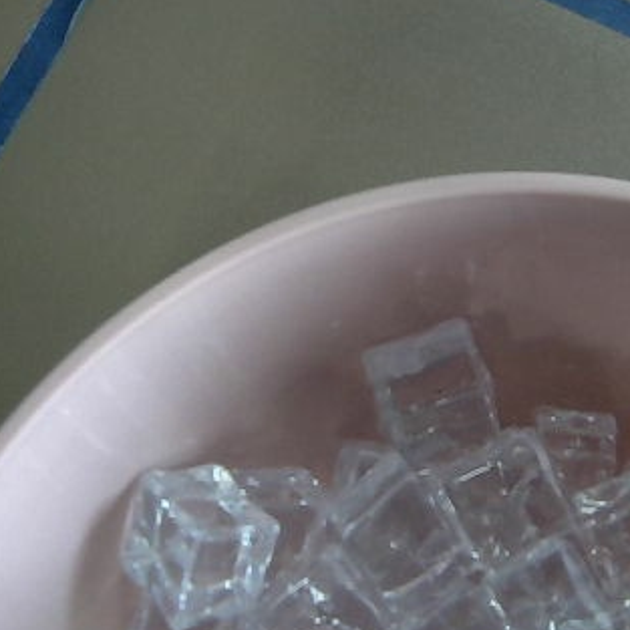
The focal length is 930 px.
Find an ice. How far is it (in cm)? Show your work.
Pixel: (198, 542)
Edge pixels: (143, 476), (246, 602)
Size in pixels = √((246 − 143)² + (602 − 476)²) = 163 px
Physical size ≈ 3.3 cm
Depth = focal length × physical size / size in pixels = 930 × 3.3 / 163 = 18.8 cm
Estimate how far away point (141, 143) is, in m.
0.252
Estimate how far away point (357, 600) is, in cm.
19.0
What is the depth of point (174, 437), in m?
0.185
